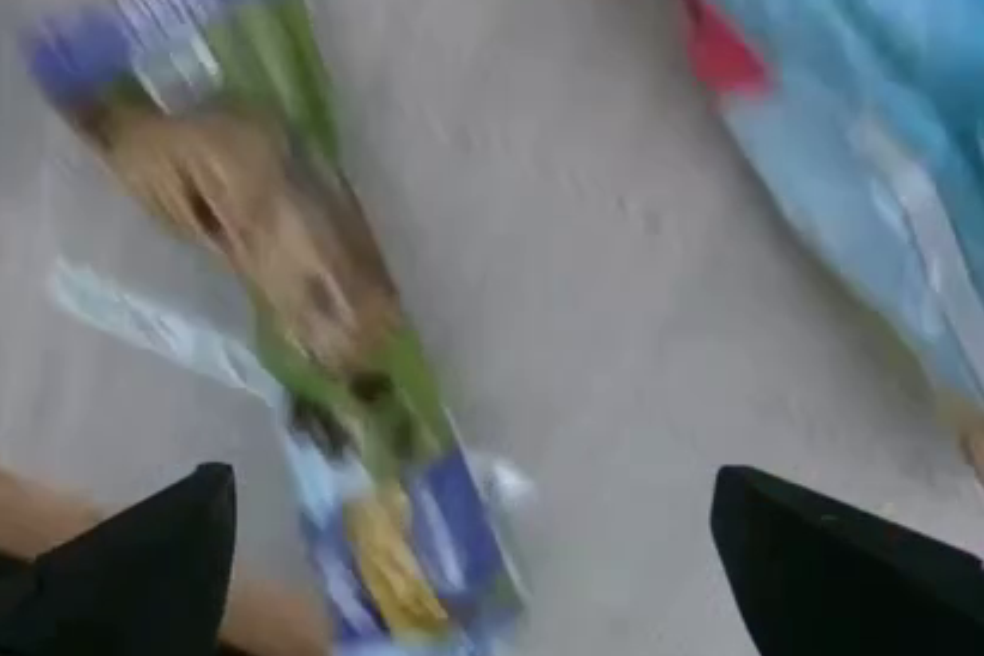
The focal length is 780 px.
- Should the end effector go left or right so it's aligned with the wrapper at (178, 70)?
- Left
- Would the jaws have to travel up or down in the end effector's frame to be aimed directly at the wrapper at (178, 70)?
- Up
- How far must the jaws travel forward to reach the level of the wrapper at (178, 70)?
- Around 0.027 m
